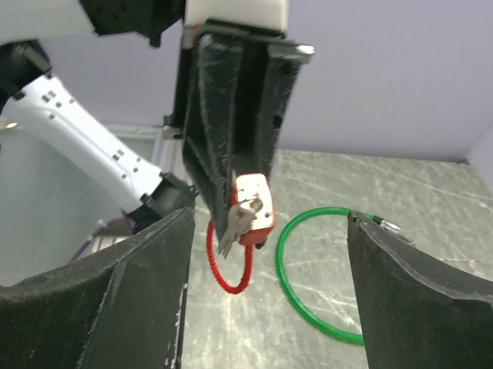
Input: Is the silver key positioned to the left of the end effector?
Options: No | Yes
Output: Yes
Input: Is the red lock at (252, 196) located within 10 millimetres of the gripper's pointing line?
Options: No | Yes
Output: No
